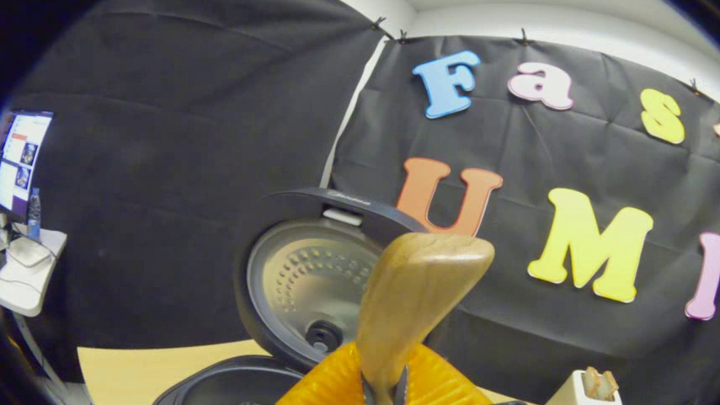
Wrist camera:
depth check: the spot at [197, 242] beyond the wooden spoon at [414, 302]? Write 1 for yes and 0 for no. 1
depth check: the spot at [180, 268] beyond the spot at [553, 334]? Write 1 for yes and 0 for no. 1
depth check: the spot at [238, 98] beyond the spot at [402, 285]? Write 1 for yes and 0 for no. 1
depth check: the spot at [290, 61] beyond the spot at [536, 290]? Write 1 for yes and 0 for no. 1
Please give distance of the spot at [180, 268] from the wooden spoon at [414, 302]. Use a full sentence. The distance of the spot at [180, 268] from the wooden spoon at [414, 302] is about 91.9 cm.
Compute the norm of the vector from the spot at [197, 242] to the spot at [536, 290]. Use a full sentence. The distance separating the spot at [197, 242] and the spot at [536, 290] is roughly 103.8 cm.
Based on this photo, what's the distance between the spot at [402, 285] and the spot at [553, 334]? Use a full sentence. The spot at [402, 285] and the spot at [553, 334] are 77.3 cm apart.
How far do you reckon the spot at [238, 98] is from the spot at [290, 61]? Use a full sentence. distance from the spot at [238, 98] to the spot at [290, 61] is roughly 25.3 cm
